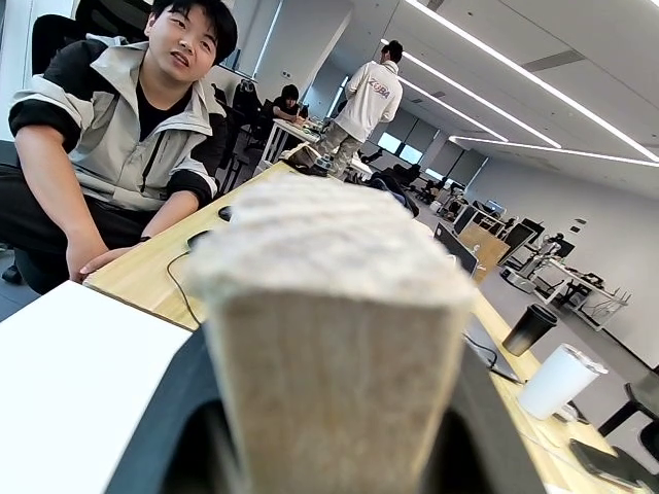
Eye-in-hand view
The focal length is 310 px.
Measured from the camera, point column 124, row 324 is 41 cm away.
Measured from the camera, point column 110, row 108 is 76 cm away.
Measured from the camera, point column 78, row 77 is 71 cm away.
Measured from the camera, point column 154, row 128 is 84 cm away.
Measured from the camera, point column 130, row 393 is 34 cm away.
Measured from the camera, point column 579, row 382 is 69 cm away.
